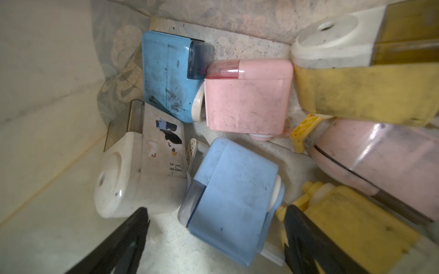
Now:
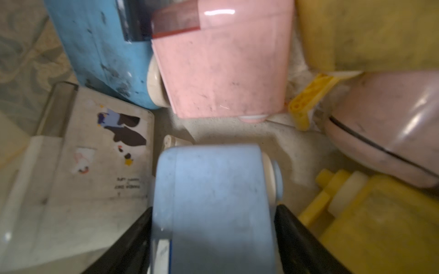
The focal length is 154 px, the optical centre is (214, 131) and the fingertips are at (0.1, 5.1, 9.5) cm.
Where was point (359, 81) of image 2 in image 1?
[333, 122]
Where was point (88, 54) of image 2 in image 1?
[159, 81]
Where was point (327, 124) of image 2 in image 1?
[313, 149]
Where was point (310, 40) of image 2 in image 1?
[301, 93]
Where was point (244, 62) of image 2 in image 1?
[261, 101]
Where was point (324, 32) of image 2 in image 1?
[309, 91]
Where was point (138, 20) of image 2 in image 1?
[197, 67]
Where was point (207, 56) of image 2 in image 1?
[239, 94]
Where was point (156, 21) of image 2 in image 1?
[211, 70]
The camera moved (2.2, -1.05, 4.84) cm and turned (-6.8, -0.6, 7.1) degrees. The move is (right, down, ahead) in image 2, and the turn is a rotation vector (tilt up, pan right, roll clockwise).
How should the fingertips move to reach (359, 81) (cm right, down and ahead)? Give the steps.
Match in image 1: (333, 122)
Lens distortion: small
Corrected for the turn = (333, 122) rotated by (6.8, 0.6, -7.1) degrees = (335, 88)
Parallax in x = 335 - 359 = -24 px
Pixels from centre = 335 - 214 = 121 px
Depth = (focal length * move right - pixels from centre * move ahead) / parallax = (154 * 2.2 - 121 * 4.84) / (-24) = (338.8 - 585.64) / (-24) = -246.84 / (-24) = 10.3 cm
Right of the camera ~ 9.8 cm
Down from the camera ~ -3.1 cm
Offset = (right, down, depth) - fingertips = (9.8, -3.1, 10.3) - (0.1, 5.1, 9.5) = (9.7, -8.2, 0.8) cm
Would the fingertips close on that exact spot? no
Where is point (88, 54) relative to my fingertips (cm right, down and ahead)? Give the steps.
Match in image 1: (159, 81)
Lens distortion: small
Corrected for the turn = (159, 81) rotated by (6.8, 0.6, -7.1) degrees = (151, 68)
Parallax in x = 151 - 88 = 63 px
Pixels from centre = 151 - 214 = -63 px
Depth = (focal length * move right - pixels from centre * move ahead) / parallax = (154 * 2.2 - (-63) * 4.84) / 63 = (338.8 - (-304.92)) / 63 = 643.72 / 63 = 10.2 cm
Right of the camera ~ -8.4 cm
Down from the camera ~ -4.8 cm
Offset = (right, down, depth) - fingertips = (-8.4, -4.8, 10.2) - (0.1, 5.1, 9.5) = (-8.5, -9.9, 0.7) cm
Would the fingertips close on that exact spot? no
